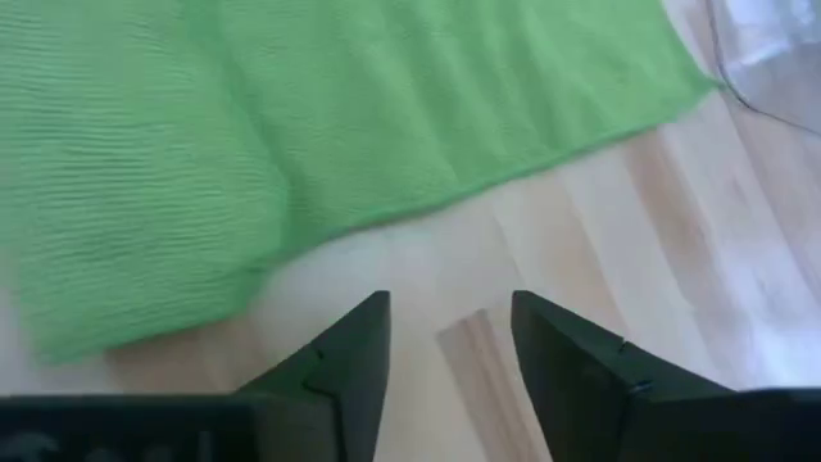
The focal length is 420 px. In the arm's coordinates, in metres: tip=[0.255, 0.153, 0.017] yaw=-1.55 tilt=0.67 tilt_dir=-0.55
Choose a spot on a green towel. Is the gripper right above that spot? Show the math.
Green towel: at (228, 128)
Going straight down, the gripper lands at: (400, 306)
Error right in the picture ≈ -0.058 m
Error up in the picture ≈ 0.054 m
Picture right, in the arm's axes = (cos(yaw), sin(yaw)) = (cos(-1.55), sin(-1.55)) = (0.021, -1.000)
Picture up, in the arm's axes = (-sin(yaw), cos(yaw)) = (1.000, 0.021)
Move = error right · picture right + error up · picture up = -0.058 · (0.021, -1.000) + 0.054 · (1.000, 0.021) = (0.053, 0.059) m
Goal = tip + move = (0.255, 0.153) + (0.053, 0.059) = (0.308, 0.212) m
Length of the move = √(0.053² + 0.059²) = 0.079 m
Lined up (within 0.02 m)? 0.079 ≥ 0.02, so no
